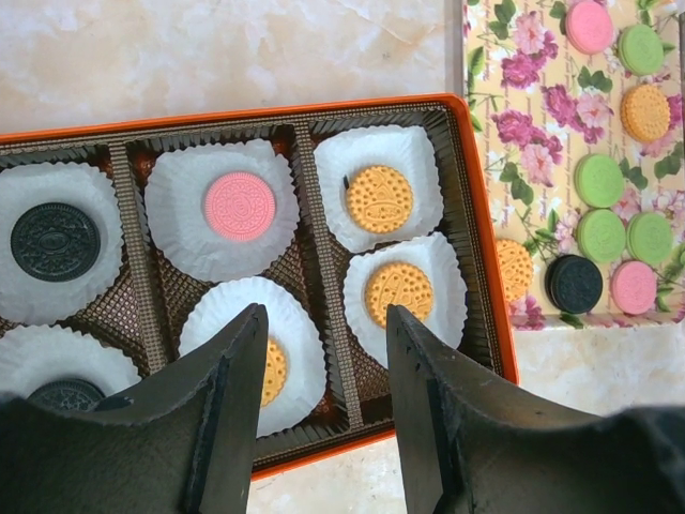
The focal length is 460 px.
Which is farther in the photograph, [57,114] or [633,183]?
[633,183]

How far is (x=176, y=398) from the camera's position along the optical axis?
7.5 cm

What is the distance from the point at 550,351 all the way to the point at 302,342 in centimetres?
20.7

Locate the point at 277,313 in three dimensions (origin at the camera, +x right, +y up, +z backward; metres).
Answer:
(-0.042, -0.036, -0.297)

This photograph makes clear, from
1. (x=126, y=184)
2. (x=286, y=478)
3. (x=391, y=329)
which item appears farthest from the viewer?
(x=286, y=478)

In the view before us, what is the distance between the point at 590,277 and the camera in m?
0.37

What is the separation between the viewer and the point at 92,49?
284 millimetres

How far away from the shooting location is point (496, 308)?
304 millimetres

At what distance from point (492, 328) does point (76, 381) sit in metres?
0.26

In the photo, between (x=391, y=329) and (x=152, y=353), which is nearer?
(x=391, y=329)

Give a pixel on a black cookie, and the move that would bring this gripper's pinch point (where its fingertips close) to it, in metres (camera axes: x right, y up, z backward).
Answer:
(55, 242), offset (-0.159, 0.028, -0.107)

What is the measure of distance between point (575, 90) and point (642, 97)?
64 mm

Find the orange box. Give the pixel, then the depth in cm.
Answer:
(187, 233), 28.4 cm

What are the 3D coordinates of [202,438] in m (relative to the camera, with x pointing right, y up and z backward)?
(-0.022, -0.029, -0.072)

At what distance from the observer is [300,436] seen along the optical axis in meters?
0.28

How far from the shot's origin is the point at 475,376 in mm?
90

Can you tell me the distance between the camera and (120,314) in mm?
270

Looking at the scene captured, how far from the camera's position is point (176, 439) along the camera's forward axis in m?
0.06

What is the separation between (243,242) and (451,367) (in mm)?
219
